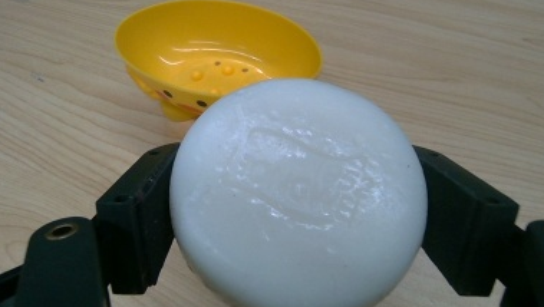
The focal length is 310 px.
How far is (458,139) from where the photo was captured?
20.4 centimetres

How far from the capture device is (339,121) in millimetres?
78

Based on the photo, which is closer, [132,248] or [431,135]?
[132,248]

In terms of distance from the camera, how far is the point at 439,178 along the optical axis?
0.08 m

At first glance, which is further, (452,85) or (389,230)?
(452,85)

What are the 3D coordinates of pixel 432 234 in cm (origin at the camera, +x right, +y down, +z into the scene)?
(4.2, 2.1, 8.3)

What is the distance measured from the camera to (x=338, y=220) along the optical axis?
69mm

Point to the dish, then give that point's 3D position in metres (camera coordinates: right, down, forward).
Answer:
[218, 48], at (-0.036, -0.072, 0.211)

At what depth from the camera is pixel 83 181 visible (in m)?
0.20

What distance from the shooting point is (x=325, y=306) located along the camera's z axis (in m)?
0.07

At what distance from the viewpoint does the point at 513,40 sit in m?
0.25

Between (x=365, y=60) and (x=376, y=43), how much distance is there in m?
0.02

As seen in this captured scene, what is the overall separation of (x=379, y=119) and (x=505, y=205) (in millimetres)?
33

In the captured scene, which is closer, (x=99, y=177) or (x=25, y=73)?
(x=99, y=177)

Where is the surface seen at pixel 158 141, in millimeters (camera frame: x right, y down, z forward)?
(-77, -8, 211)

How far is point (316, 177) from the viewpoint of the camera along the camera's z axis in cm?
7.2

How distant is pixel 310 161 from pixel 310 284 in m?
0.03

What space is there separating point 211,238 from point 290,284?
0.02 m
